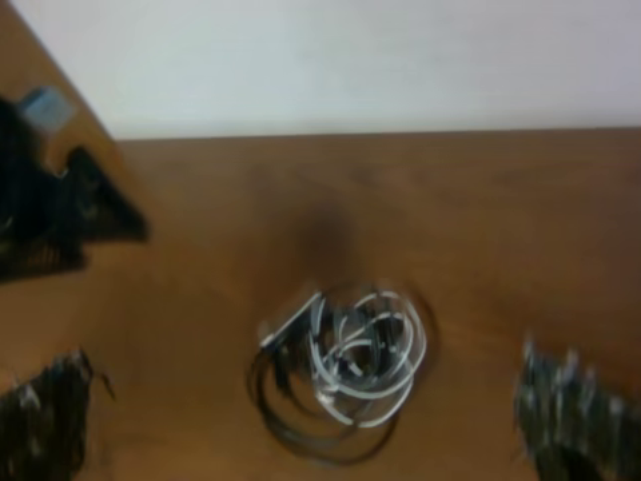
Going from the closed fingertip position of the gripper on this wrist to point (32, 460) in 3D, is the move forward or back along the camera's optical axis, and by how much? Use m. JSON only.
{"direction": "back", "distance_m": 0.018}

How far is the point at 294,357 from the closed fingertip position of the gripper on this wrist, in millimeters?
374

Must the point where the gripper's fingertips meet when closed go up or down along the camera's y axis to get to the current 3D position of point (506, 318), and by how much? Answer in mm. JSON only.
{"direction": "down", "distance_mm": 39}

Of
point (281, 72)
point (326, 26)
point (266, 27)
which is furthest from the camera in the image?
point (281, 72)

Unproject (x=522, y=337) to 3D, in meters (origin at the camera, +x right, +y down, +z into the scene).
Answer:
(0.181, 0.087, 0.400)

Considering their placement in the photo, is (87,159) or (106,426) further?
(106,426)

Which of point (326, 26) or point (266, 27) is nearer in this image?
point (326, 26)

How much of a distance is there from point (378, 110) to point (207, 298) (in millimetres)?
396

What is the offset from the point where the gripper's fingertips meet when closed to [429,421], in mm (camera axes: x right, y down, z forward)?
(100, 122, 285)

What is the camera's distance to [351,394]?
1.358 ft

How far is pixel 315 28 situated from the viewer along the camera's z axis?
62.3 cm

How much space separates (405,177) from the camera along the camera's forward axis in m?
0.57

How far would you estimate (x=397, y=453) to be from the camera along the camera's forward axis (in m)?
0.37

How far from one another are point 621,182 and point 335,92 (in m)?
0.41

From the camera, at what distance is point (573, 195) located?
477mm

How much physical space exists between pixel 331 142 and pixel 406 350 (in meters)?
0.36

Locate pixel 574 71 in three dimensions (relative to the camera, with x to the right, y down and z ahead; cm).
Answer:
(30.6, -20.4, 53.8)

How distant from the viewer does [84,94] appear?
0.98m

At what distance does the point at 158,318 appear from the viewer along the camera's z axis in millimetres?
552

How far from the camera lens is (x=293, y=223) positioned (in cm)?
58.5

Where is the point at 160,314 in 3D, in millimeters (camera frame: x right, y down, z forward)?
(-209, 97, 555)

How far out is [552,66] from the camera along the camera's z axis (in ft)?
1.78

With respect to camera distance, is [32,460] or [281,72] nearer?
[32,460]

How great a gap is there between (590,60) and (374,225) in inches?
12.40

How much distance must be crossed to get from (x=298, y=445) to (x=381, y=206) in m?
0.30

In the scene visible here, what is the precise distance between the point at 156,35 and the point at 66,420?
2.675 ft

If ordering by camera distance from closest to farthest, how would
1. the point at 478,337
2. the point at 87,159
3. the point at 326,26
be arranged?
the point at 87,159
the point at 478,337
the point at 326,26
